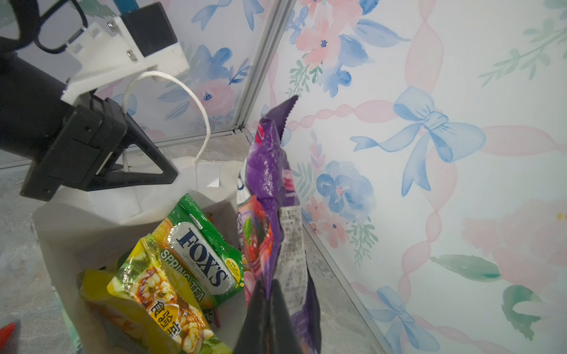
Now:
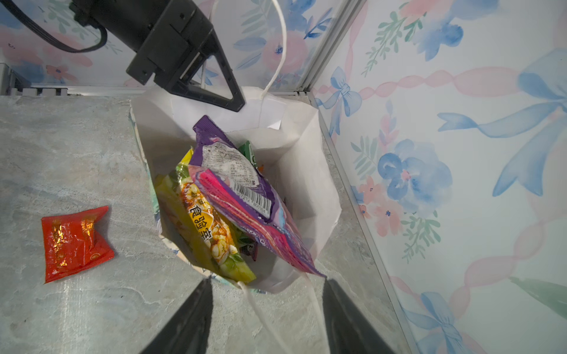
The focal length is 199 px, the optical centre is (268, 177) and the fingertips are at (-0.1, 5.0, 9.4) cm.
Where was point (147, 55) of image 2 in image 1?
[48, 173]
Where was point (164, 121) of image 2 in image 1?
[83, 217]
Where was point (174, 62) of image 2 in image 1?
[85, 168]
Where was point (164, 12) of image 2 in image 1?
[64, 129]
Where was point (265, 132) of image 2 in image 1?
[206, 191]
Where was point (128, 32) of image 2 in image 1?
[22, 143]
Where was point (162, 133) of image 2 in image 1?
[82, 229]
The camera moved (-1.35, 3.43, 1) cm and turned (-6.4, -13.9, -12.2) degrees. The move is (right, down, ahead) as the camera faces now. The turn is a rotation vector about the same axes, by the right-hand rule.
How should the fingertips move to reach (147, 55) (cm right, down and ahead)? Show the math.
Match in image 1: (48, 173)
Lens distortion: small, but non-square pixels can throw off triangulation
Depth ≈ 14.1 cm
Right of the camera ≈ -8.6 cm
Down from the camera ≈ -8.1 cm
Offset = (right, down, depth) - fingertips = (-8.6, -8.1, 14.1) - (-0.1, 5.0, 9.4) = (-8.5, -13.1, 4.7) cm
Between the fingers? no
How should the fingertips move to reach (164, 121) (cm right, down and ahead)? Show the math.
Match in image 1: (83, 217)
Lens distortion: small, but non-square pixels can throw off triangulation
Depth ≈ 20.6 cm
Right of the camera ≈ -10.7 cm
Down from the camera ≈ -5.4 cm
Offset = (right, down, depth) - fingertips = (-10.7, -5.4, 20.6) - (-0.1, 5.0, 9.4) = (-10.6, -10.4, 11.2) cm
Between the fingers? no
